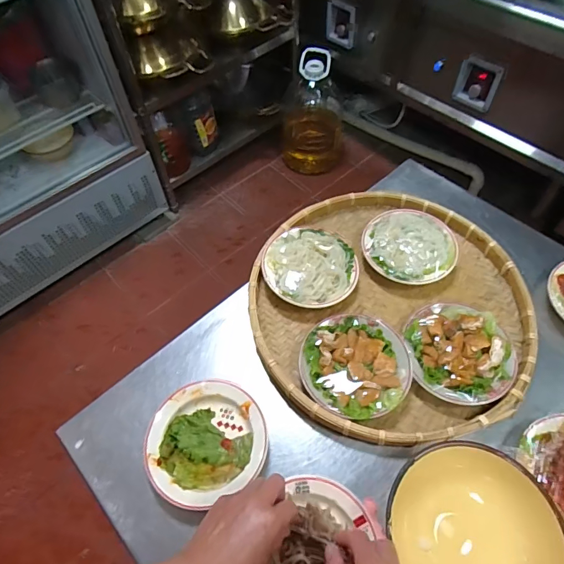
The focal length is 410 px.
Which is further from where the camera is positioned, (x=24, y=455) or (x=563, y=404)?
(x=24, y=455)

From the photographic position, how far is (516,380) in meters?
0.529

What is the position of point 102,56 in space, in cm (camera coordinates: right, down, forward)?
(-45.4, -56.9, 102.9)

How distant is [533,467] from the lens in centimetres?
46.7

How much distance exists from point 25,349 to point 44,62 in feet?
2.765

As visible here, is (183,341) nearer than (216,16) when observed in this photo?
Yes

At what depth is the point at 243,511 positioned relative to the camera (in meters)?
0.395

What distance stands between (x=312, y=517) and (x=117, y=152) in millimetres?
1132

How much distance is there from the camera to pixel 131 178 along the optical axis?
1296 mm

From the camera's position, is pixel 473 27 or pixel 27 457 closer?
pixel 27 457

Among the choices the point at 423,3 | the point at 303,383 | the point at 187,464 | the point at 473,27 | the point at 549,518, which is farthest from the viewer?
the point at 473,27

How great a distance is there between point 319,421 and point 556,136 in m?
1.285

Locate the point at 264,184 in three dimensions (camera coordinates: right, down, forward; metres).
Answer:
(-0.071, -0.400, 1.668)

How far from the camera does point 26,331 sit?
4.263 ft

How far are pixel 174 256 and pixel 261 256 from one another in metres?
0.989

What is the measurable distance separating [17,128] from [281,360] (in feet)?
3.279

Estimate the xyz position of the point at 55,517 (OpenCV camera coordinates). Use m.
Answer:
(-0.600, 0.622, 1.079)

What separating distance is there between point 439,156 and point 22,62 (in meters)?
1.397

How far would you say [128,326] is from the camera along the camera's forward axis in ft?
4.500

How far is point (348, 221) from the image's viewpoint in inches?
27.30

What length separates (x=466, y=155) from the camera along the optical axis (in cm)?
149.0

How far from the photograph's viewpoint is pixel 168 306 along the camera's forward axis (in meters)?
1.429

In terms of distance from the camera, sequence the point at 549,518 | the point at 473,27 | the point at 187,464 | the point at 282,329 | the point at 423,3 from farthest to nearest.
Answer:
the point at 473,27 > the point at 423,3 > the point at 282,329 > the point at 187,464 > the point at 549,518
